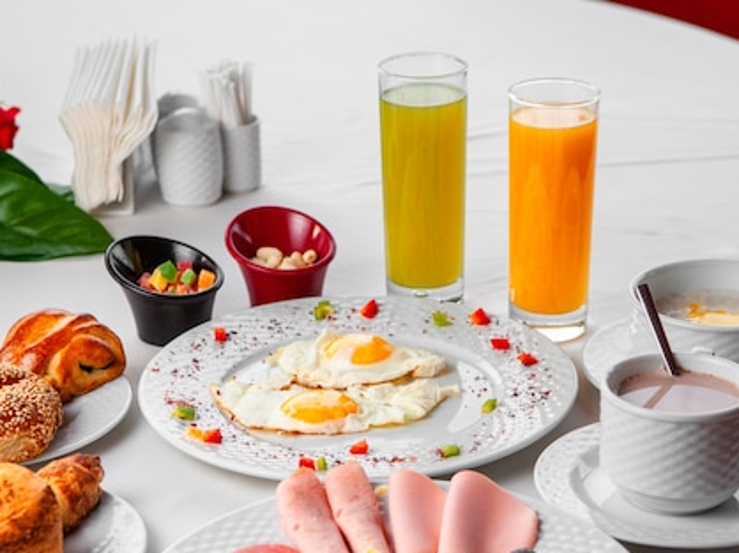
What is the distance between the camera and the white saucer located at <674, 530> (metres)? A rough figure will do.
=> Roughly 1.2 m.
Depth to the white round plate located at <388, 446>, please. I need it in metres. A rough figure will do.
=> Roughly 1.3 m.
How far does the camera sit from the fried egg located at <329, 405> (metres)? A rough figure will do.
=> Roughly 1.3 m.
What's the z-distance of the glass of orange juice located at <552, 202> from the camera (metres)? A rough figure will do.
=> Roughly 1.4 m.
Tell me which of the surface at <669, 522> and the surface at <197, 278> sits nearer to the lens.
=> The surface at <669, 522>.
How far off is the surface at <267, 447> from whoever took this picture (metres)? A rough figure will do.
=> Roughly 1.3 m.
